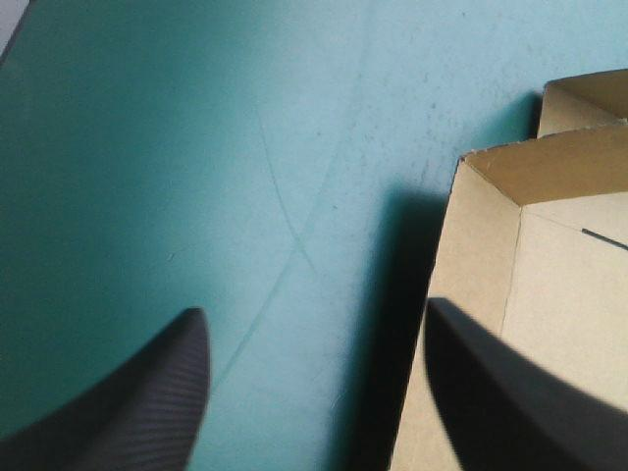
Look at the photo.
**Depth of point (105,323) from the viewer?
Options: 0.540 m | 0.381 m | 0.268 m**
0.268 m

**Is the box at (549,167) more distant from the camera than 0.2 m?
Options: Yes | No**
Yes

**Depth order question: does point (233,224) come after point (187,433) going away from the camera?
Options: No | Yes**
Yes

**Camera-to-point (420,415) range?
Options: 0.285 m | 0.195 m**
0.285 m

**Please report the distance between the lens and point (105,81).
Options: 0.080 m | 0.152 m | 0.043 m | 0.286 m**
0.286 m

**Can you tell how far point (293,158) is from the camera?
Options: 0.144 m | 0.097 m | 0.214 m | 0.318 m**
0.318 m

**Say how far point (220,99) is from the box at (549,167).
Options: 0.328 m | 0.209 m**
0.209 m

